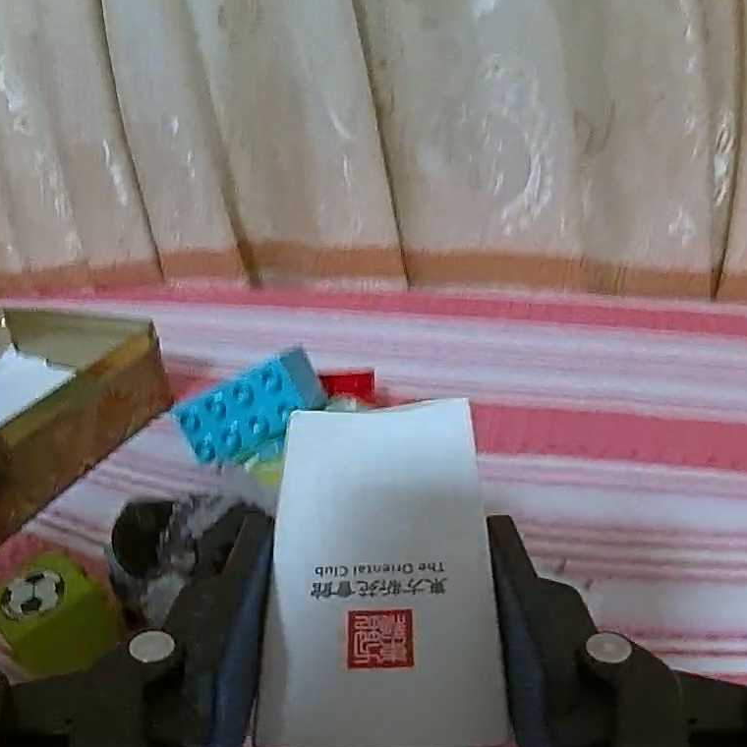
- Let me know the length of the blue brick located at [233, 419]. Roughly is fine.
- about 3 in
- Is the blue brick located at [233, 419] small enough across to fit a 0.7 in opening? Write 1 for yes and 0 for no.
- 0
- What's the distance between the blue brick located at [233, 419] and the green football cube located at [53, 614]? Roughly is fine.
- about 5 in
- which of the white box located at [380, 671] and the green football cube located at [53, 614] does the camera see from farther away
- the green football cube
